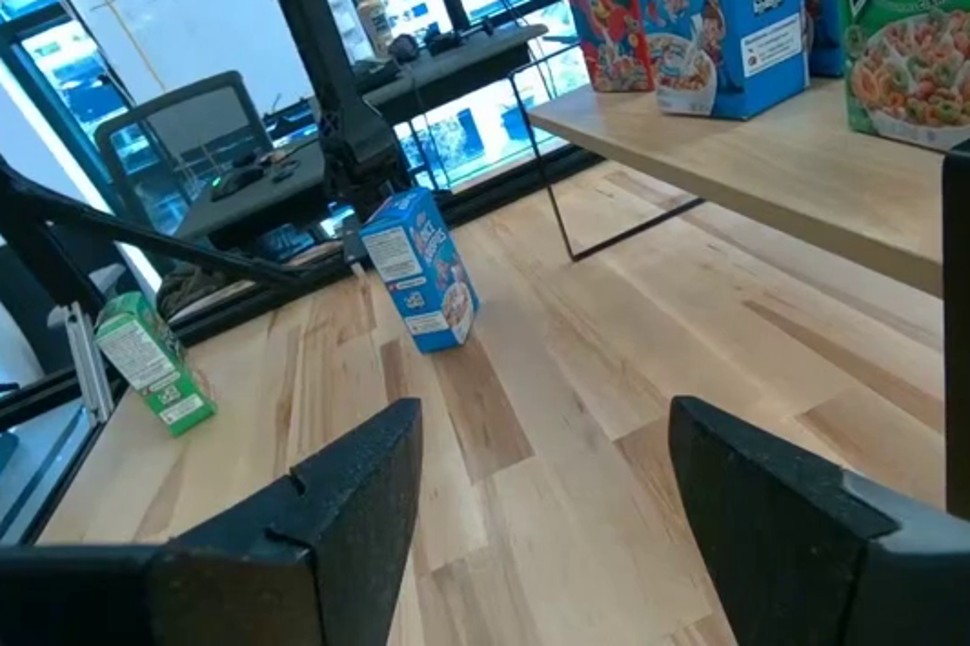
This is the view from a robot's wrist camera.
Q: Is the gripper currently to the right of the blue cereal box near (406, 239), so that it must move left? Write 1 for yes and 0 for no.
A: 1
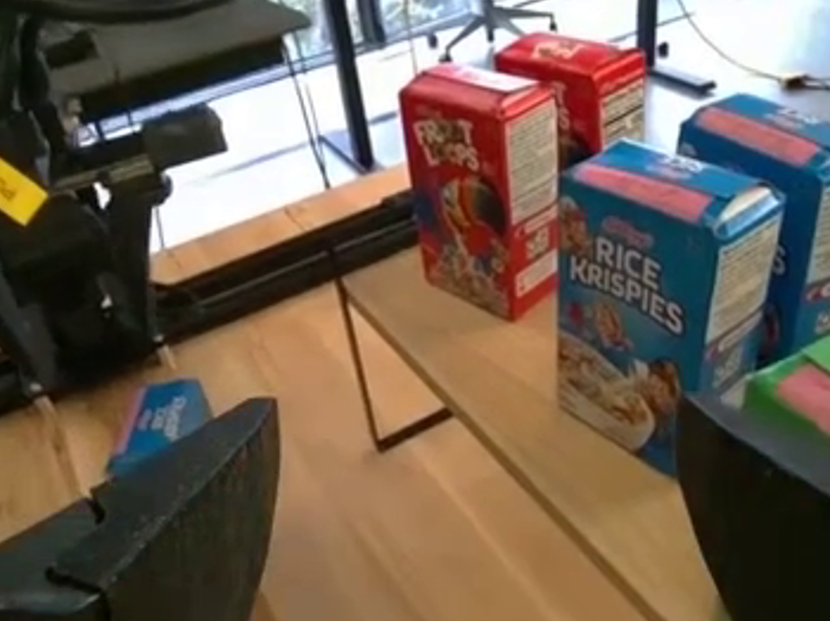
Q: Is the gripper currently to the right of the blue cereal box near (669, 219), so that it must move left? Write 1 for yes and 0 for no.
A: 0
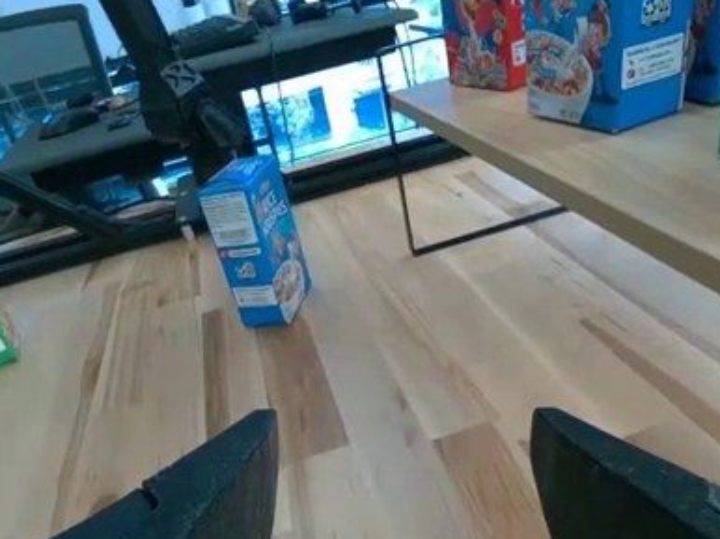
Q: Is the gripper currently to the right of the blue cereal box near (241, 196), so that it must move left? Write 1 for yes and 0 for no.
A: 1
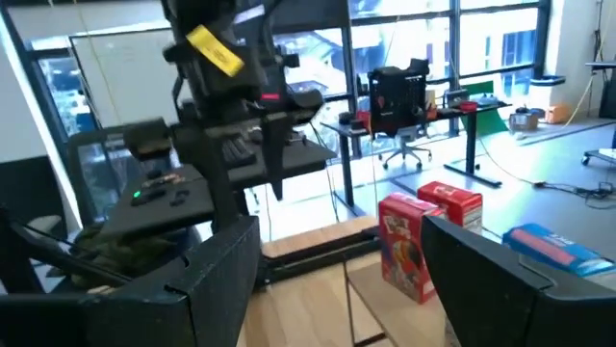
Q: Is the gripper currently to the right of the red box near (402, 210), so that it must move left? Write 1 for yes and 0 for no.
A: 0
